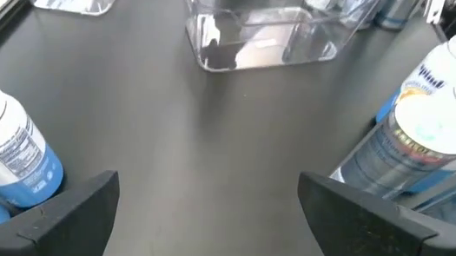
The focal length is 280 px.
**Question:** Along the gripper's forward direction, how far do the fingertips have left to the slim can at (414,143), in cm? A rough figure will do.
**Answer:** About 8 cm

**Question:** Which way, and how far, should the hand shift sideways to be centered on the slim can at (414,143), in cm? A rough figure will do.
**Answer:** 15 cm right

